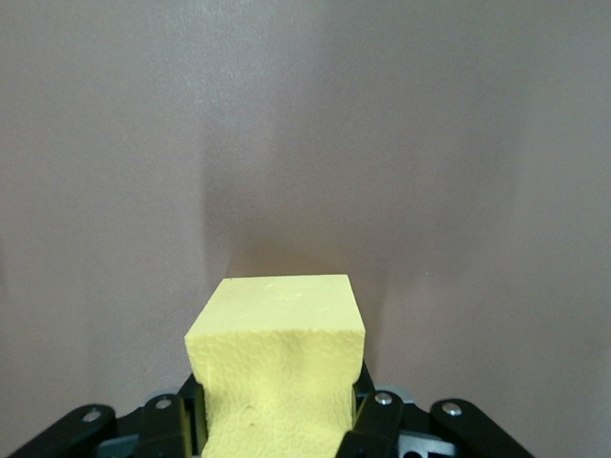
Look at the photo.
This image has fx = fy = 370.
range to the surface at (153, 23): 6 inches.
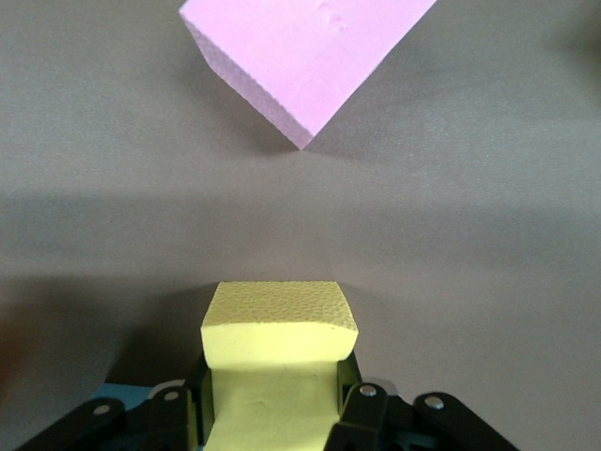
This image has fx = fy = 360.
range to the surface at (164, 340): 8 inches.
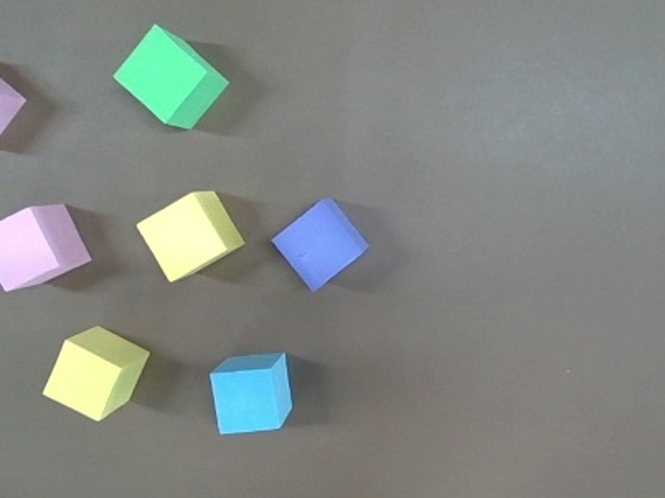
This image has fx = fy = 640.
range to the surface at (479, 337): 25 inches.
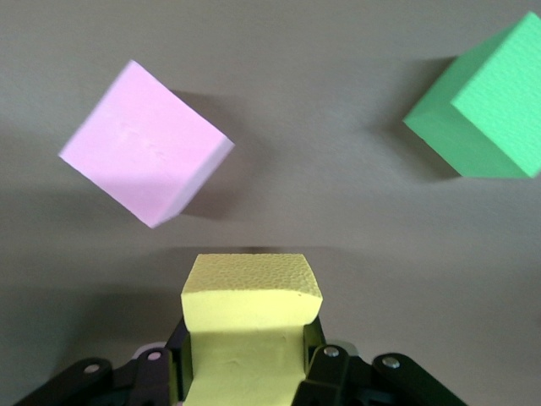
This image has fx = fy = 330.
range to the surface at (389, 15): 9 inches.
